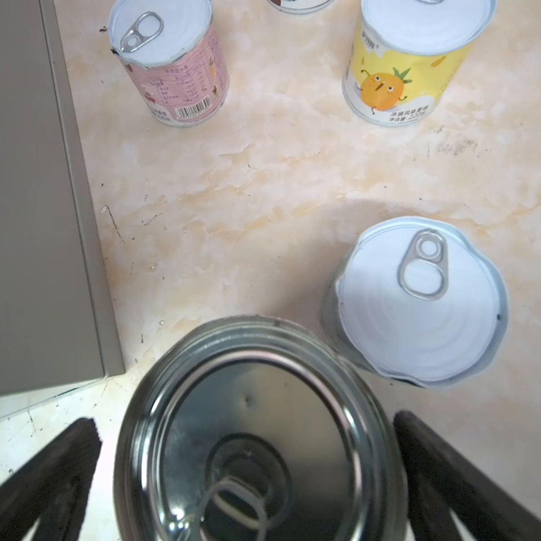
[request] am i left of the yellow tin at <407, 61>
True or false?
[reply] true
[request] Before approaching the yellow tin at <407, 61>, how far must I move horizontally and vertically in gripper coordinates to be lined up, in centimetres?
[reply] 10.0 cm to the right and 10.3 cm up
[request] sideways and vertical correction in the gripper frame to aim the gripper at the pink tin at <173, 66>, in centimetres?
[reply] 4.4 cm to the left and 10.3 cm up
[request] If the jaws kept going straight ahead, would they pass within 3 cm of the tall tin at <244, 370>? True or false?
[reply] true
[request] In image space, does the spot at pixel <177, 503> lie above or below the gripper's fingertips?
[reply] below
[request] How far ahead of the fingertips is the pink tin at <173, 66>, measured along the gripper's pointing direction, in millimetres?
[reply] 175 mm
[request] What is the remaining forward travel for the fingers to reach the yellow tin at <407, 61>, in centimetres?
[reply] 14.5 cm
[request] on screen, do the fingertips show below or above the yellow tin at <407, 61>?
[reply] below
